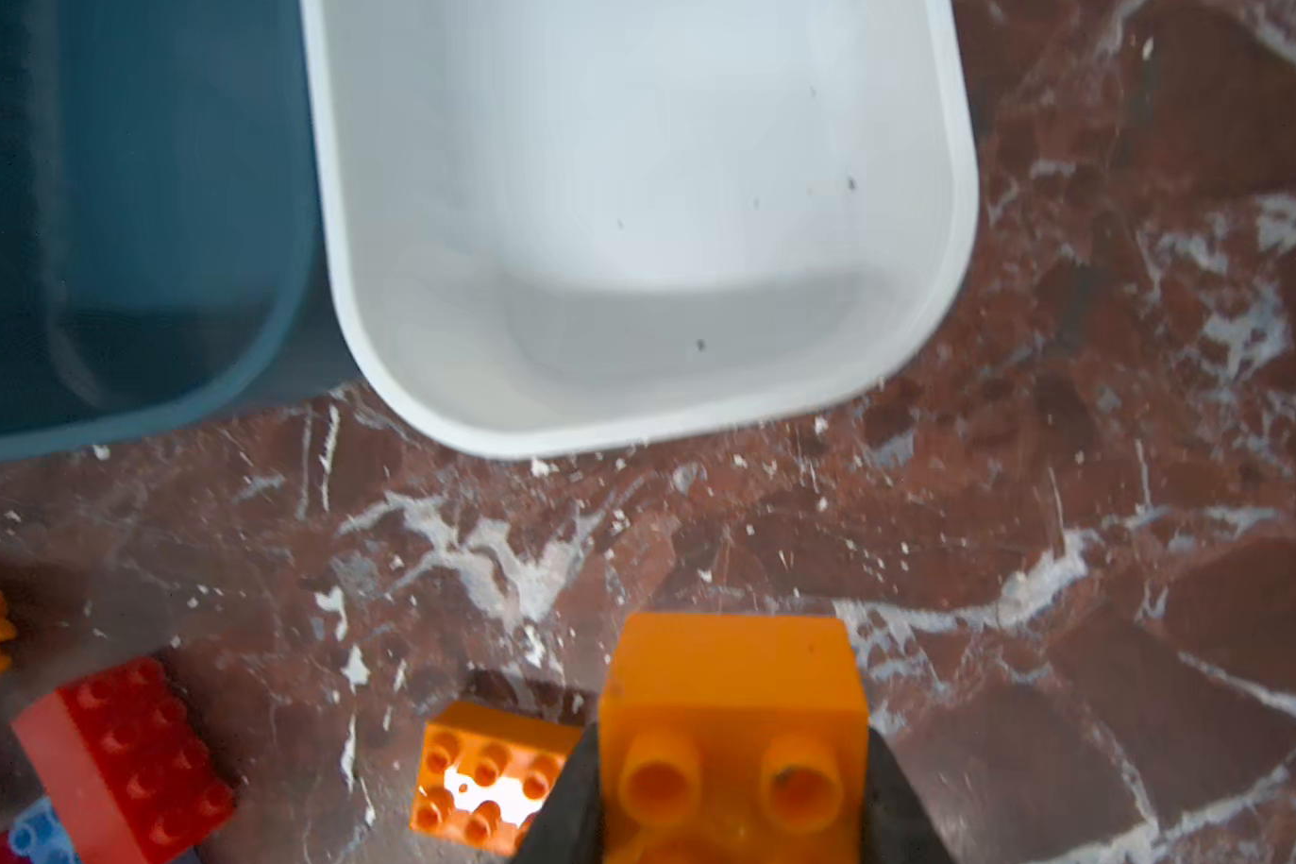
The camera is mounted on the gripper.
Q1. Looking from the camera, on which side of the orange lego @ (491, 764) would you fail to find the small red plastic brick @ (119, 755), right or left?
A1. right

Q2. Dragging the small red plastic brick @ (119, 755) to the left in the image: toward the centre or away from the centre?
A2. away from the centre

